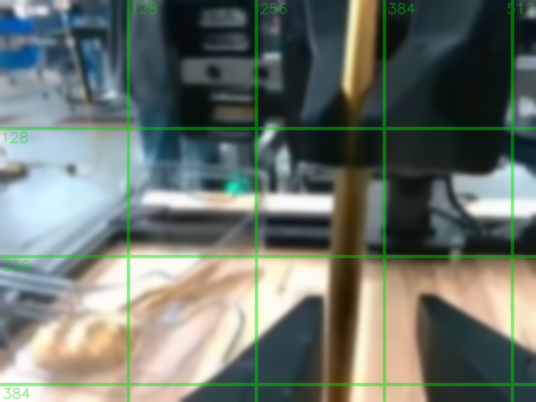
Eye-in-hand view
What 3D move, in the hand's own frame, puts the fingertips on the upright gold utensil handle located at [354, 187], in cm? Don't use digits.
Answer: left zero centimetres, then up three centimetres, then forward one centimetre
